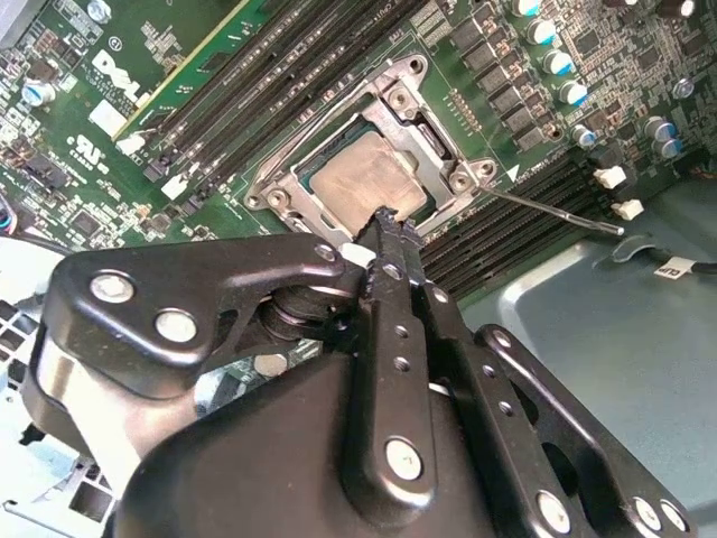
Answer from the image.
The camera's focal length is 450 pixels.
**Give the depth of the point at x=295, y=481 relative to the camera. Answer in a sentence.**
From where the picture was taken, the point at x=295, y=481 is about 5.9 cm away.

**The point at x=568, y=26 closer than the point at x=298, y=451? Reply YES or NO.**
NO

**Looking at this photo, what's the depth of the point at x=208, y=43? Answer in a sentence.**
From where the picture was taken, the point at x=208, y=43 is about 14.5 cm away.

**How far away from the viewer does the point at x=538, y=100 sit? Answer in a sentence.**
The range from the camera to the point at x=538, y=100 is 18.6 cm.

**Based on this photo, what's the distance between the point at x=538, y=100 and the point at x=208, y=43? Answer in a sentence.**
The direct distance between the point at x=538, y=100 and the point at x=208, y=43 works out to 13.1 cm.

